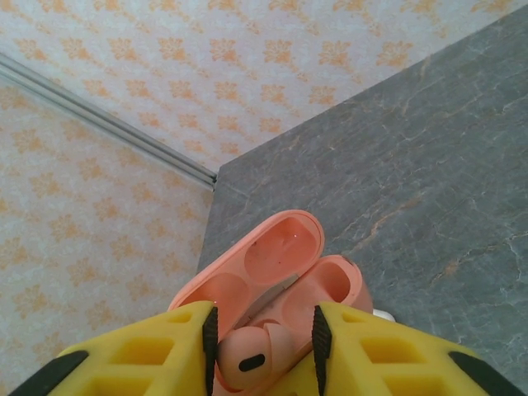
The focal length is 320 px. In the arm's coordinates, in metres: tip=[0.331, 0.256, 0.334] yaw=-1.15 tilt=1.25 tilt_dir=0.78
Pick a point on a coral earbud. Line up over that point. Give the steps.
Coral earbud: pixel (248, 357)
Going straight down, the gripper lands at: (287, 322)
Gap right in the image ≈ -0.007 m
Gap up in the image ≈ -0.010 m
Image right, in the arm's axes = (cos(yaw), sin(yaw)) = (cos(-1.15), sin(-1.15)) = (0.408, -0.913)
Image up, in the arm's axes = (-sin(yaw), cos(yaw)) = (0.913, 0.408)
Move = gap right × image right + gap up × image up = -0.007 × (0.408, -0.913) + (-0.010) × (0.913, 0.408) = (-0.012, 0.002) m
Goal = tip + move = (0.331, 0.256) + (-0.012, 0.002) = (0.319, 0.258) m
Distance to move = √((-0.012)² + 0.002²) = 0.012 m
Lined up before moving (within 0.02 m)? 0.012 < 0.02, so yes
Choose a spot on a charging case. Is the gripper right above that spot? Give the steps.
Charging case: pixel (334, 285)
Going straight down, the gripper lands at: (287, 322)
Gap right in the image ≈ 0.010 m
Gap up in the image ≈ 0.012 m
Image right, in the arm's axes = (cos(yaw), sin(yaw)) = (cos(-1.15), sin(-1.15)) = (0.408, -0.913)
Image up, in the arm's axes = (-sin(yaw), cos(yaw)) = (0.913, 0.408)
Move = gap right × image right + gap up × image up = 0.010 × (0.408, -0.913) + 0.012 × (0.913, 0.408) = (0.015, -0.004) m
Goal = tip + move = (0.331, 0.256) + (0.015, -0.004) = (0.346, 0.252) m
Distance to move = √(0.015² + (-0.004)²) = 0.016 m
Lined up (within 0.02 m)? 0.016 < 0.02, so yes
